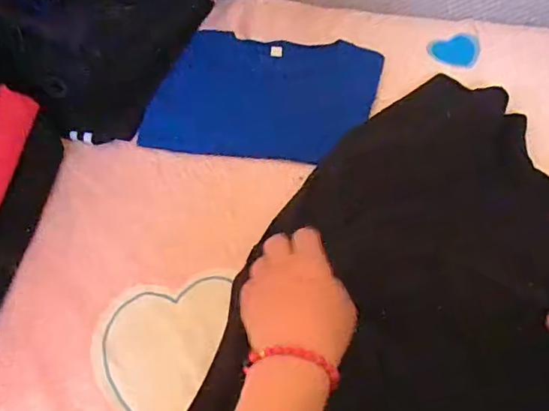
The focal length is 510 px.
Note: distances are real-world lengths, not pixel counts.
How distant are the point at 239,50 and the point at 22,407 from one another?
0.542 metres

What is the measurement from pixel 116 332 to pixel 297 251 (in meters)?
0.197

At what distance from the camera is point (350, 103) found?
678mm

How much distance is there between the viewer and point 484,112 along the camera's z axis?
625 millimetres

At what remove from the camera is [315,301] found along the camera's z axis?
391mm

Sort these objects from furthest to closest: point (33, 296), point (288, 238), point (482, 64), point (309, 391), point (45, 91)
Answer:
point (482, 64) → point (45, 91) → point (33, 296) → point (288, 238) → point (309, 391)

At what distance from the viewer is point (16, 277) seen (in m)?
0.528

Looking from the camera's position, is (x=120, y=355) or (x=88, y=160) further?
(x=88, y=160)

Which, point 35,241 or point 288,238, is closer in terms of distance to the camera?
point 288,238

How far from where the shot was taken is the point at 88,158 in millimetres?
635

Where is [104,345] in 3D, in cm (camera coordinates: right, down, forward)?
(-15.8, 13.0, 47.6)

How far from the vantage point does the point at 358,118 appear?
661mm

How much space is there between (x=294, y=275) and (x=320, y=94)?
14.18 inches

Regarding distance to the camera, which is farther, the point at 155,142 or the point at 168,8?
the point at 168,8

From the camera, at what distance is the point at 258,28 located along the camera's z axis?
2.588ft

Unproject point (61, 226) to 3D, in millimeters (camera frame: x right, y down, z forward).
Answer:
(-236, 24, 570)

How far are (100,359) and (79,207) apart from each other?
19.5 cm

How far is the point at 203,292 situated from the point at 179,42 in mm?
414

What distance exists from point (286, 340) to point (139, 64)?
1.530 feet

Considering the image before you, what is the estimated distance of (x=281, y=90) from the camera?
2.343 ft

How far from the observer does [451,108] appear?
2.097ft

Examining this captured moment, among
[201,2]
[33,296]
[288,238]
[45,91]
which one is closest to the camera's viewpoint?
[288,238]

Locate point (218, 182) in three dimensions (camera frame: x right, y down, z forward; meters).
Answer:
(-0.066, -0.027, 0.602)
